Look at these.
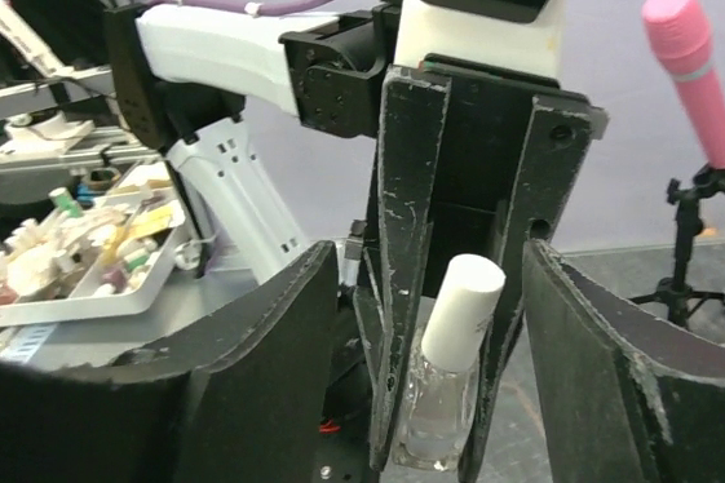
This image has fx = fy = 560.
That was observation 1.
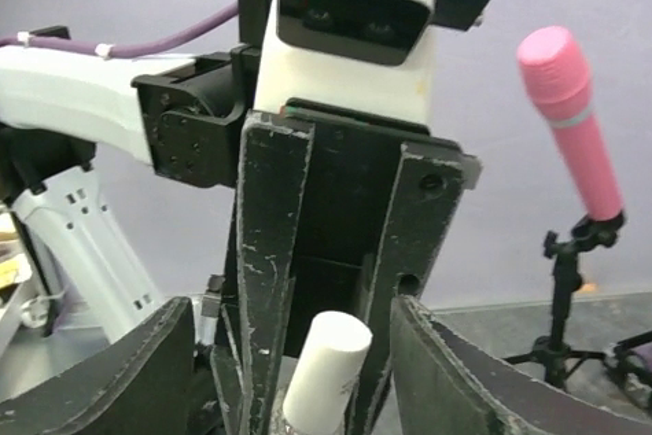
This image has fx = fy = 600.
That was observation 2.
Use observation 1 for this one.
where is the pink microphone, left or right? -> Right
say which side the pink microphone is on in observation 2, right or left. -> Right
